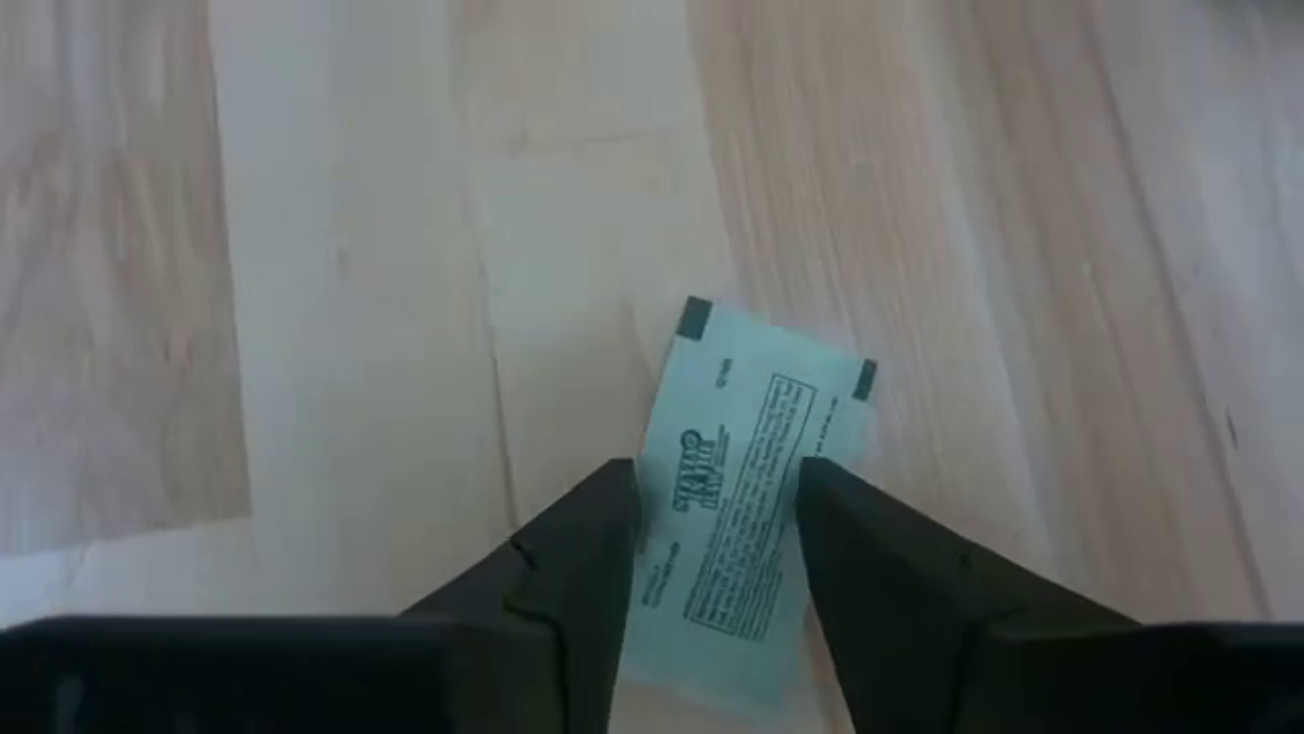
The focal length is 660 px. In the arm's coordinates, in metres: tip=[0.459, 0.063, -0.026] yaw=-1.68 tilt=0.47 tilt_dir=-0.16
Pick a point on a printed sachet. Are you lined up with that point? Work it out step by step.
Printed sachet: pixel (738, 500)
Spot straight below the gripper: (719, 485)
Error right in the image ≈ 0.001 m
Error up in the image ≈ -0.002 m
Image right, in the arm's axes = (cos(yaw), sin(yaw)) = (cos(-1.68), sin(-1.68)) = (-0.109, -0.994)
Image up, in the arm's axes = (-sin(yaw), cos(yaw)) = (0.994, -0.109)
Move = error right × image right + error up × image up = 0.001 × (-0.109, -0.994) + (-0.002) × (0.994, -0.109) = (-0.002, -0.001) m
Goal = tip + move = (0.459, 0.063) + (-0.002, -0.001) = (0.457, 0.062) m
Length of the move = √((-0.002)² + (-0.001)²) = 0.002 m
Lined up (within 0.02 m)? 0.002 < 0.02, so yes
